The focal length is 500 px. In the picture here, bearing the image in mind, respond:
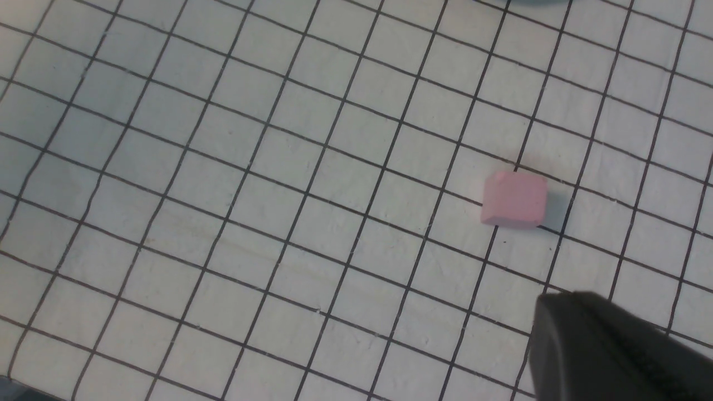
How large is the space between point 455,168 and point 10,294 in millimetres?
338

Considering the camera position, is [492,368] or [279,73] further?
[279,73]

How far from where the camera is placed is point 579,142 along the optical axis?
1.303ft

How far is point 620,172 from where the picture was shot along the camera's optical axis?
15.52 inches

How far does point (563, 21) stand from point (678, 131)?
126 mm

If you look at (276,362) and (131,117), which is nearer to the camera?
(276,362)

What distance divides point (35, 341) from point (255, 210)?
17.8 centimetres

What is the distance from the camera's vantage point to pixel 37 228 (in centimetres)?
37.1

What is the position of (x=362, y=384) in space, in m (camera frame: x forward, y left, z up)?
(0.362, 0.004, -0.125)

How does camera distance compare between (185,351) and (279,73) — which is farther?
(279,73)

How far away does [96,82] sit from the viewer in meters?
0.39

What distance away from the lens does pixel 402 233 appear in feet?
1.25

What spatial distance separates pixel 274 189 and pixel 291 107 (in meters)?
0.07

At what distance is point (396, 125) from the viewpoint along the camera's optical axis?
39.5 cm

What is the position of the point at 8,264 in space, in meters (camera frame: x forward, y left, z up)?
(0.365, 0.259, -0.040)

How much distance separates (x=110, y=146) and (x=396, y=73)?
8.89 inches

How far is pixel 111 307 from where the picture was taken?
0.36 metres

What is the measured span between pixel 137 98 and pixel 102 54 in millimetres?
46

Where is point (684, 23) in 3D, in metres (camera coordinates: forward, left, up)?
(0.419, -0.262, 0.154)

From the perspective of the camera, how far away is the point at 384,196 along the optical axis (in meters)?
0.39

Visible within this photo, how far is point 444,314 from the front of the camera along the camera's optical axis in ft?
1.22
